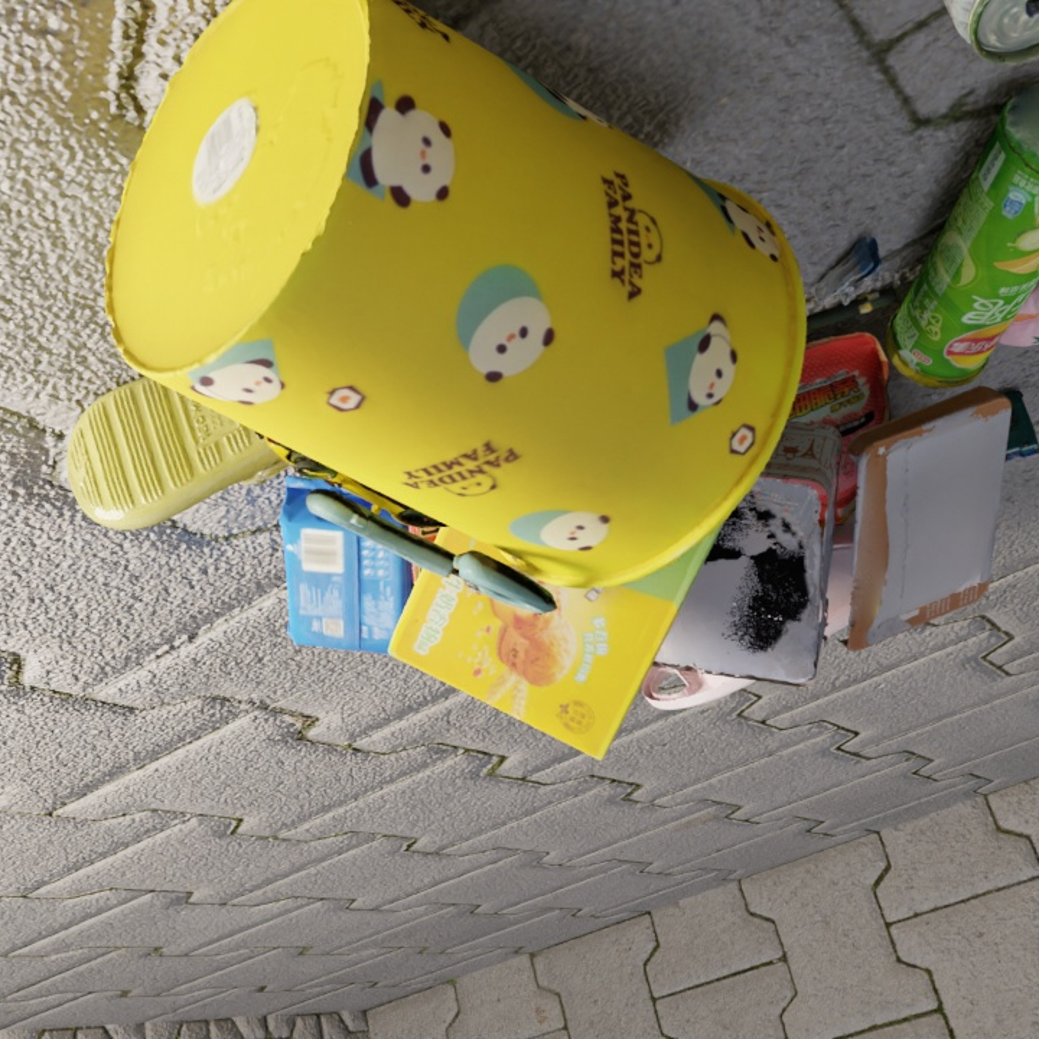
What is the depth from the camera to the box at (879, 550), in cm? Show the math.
Edges: (646, 699), (1021, 394)
Actual size across the view ≈ 33.5 cm
Size in pixels = √((1021 - 646)² + (699 - 394)²) = 483 px
Focal length ≈ 1320 px
Depth = focal length × actual size / size in pixels = 1320 × 33.5 / 483 = 91.6 cm
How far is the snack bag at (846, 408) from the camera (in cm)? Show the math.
Edges: (874, 336), (830, 518)
Actual size across the view ≈ 14.0 cm
Size in pixels = √((874 - 830)² + (518 - 336)²) = 187 px
Depth = focal length × actual size / size in pixels = 1320 × 14.0 / 187 = 98.8 cm
